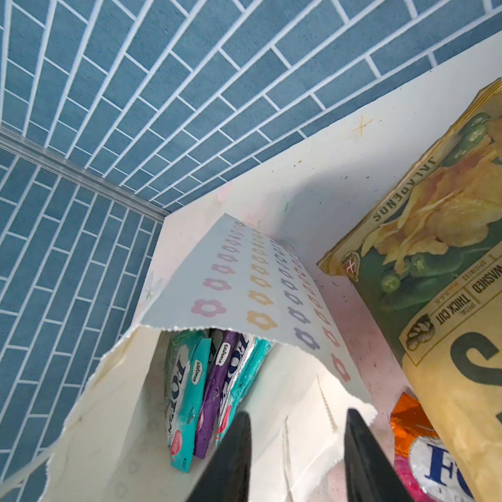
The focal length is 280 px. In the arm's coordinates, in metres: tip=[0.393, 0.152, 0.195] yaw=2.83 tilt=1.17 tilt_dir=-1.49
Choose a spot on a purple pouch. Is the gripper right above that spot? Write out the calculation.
Purple pouch: pixel (214, 388)
Where the gripper would land: (441, 436)
Gap right in the image ≈ -0.185 m
Gap up in the image ≈ 0.041 m
Image right, in the arm's axes = (cos(yaw), sin(yaw)) = (cos(2.83), sin(2.83)) = (-0.952, 0.307)
Image up, in the arm's axes = (-sin(yaw), cos(yaw)) = (-0.307, -0.952)
Move = gap right * image right + gap up * image up = -0.185 * (-0.952, 0.307) + 0.041 * (-0.307, -0.952) = (0.164, -0.096) m
Goal = tip + move = (0.393, 0.152) + (0.164, -0.096) = (0.557, 0.056) m
Distance to move = sqrt(0.164^2 + (-0.096)^2) = 0.190 m
Lined up (within 0.02 m)? 0.190 >= 0.02, so no
